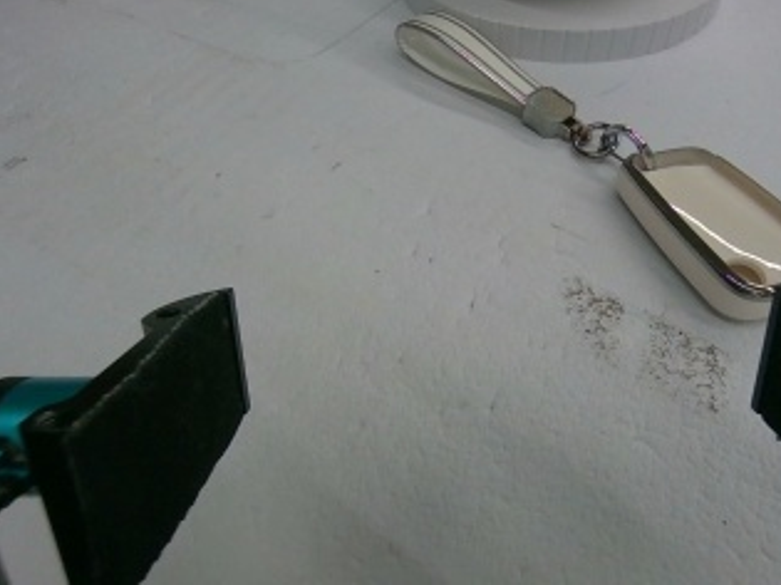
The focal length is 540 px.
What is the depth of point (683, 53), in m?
0.24
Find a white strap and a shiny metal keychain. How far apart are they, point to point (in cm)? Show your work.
White strap: at (440, 40), depth ≈ 22.4 cm
Shiny metal keychain: at (742, 246), depth ≈ 16.0 cm
Difference across the image ≈ 12.8 cm
Depth difference = 22.4 - 16.0 = 6.4 cm
Straight-line distance = √(difference across the image² + depth difference²) = √(12.8² + 6.4²) = 14.3 cm
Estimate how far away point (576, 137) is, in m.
0.20
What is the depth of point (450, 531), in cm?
12.6
